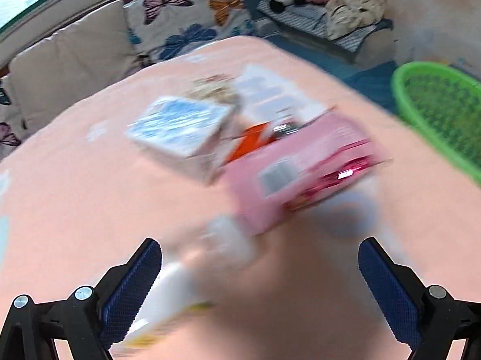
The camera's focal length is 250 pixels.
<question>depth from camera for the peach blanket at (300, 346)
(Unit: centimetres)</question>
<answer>13.8 cm</answer>
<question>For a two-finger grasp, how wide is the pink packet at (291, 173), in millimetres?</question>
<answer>57 mm</answer>
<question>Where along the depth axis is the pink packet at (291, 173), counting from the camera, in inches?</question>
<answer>7.1 in</answer>
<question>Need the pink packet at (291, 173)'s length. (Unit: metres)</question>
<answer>0.109 m</answer>
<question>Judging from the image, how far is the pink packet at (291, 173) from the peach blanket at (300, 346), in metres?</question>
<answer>0.123 m</answer>
